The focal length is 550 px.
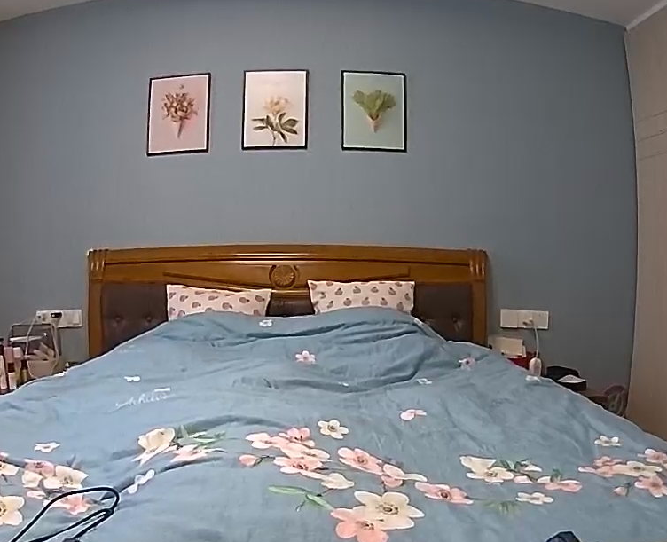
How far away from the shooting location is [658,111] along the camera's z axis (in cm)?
231.0

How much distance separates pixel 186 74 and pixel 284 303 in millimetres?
1215

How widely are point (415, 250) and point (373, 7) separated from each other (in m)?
1.249

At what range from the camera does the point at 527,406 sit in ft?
4.235

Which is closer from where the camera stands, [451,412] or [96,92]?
[451,412]

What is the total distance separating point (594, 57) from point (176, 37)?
212.6 cm

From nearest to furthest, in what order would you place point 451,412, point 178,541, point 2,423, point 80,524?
point 178,541
point 80,524
point 2,423
point 451,412

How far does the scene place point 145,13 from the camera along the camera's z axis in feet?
8.062

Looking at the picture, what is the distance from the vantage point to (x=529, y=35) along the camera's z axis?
2539 millimetres

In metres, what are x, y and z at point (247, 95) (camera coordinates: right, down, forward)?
(-0.392, -0.838, 2.465)

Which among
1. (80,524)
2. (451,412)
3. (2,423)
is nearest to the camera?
(80,524)

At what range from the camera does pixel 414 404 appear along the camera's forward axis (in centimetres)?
130.5

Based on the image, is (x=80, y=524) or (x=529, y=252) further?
(x=529, y=252)

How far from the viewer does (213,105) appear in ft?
8.065

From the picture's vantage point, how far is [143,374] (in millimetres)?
1537

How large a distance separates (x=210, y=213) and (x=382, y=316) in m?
0.929

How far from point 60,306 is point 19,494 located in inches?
73.90

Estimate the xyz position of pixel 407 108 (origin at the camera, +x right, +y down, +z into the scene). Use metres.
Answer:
(0.345, -0.777, 2.499)

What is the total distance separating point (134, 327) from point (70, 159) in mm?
918

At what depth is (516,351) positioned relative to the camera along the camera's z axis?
2.484 meters

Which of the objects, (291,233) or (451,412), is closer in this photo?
(451,412)

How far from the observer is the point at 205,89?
8.065 ft

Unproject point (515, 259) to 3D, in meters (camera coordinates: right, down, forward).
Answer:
(0.861, -0.078, 2.508)
